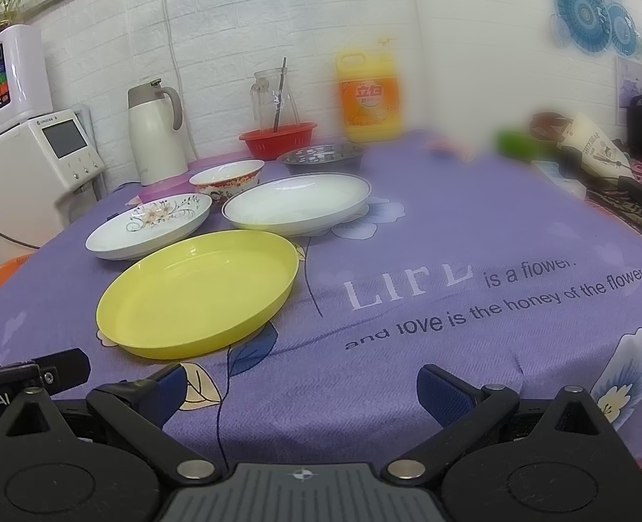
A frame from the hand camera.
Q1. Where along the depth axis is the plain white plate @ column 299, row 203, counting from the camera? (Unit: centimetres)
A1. 45.9 cm

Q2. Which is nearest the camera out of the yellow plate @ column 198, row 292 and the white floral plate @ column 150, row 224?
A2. The yellow plate

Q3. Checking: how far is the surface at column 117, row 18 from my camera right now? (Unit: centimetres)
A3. 71.4 cm

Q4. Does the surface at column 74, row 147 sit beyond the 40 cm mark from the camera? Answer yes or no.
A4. Yes

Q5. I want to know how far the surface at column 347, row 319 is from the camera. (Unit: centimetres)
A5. 24.5 cm

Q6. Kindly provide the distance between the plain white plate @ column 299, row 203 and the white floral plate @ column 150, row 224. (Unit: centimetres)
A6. 22.4 cm

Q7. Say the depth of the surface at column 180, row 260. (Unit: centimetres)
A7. 35.6 cm

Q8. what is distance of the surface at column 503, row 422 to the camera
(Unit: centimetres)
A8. 7.3 cm

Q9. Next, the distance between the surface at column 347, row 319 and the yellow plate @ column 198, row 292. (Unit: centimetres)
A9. 14.1 cm

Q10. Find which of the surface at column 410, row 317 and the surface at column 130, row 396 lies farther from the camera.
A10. The surface at column 410, row 317

